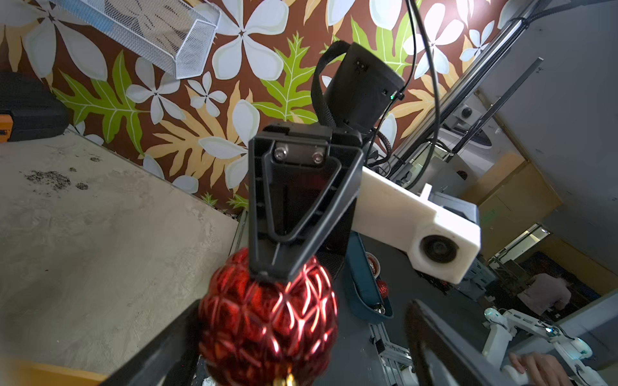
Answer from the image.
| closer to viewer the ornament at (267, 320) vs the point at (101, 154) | The ornament at (267, 320). |
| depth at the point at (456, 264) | 5.1 inches. |
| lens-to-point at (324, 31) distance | 20.3 inches. |
